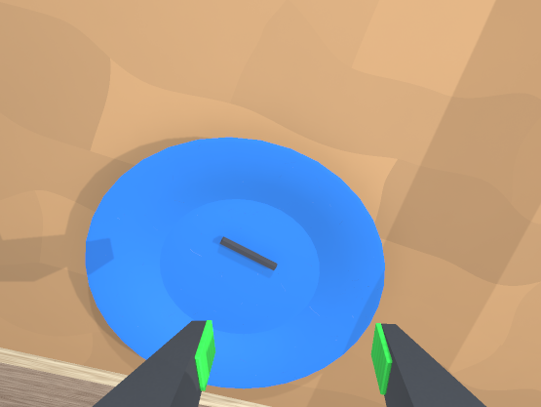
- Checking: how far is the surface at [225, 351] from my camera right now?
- 28.4 cm.
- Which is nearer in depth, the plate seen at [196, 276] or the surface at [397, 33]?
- The surface at [397, 33].
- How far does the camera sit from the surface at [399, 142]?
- 22.4 cm.
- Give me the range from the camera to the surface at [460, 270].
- 25.9 cm.
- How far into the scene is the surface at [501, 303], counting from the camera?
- 26.9 cm.
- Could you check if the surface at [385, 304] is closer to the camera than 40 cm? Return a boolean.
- True
